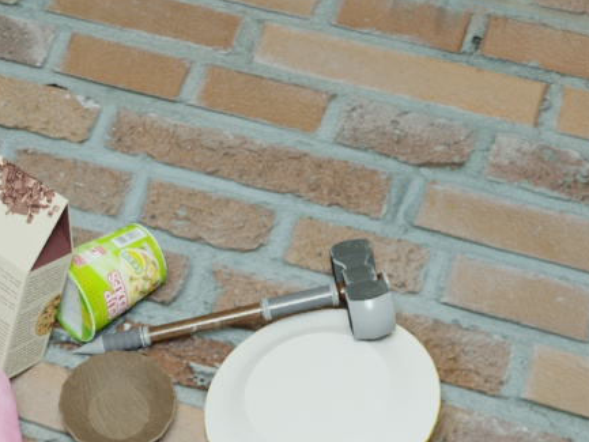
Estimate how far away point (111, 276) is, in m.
1.23
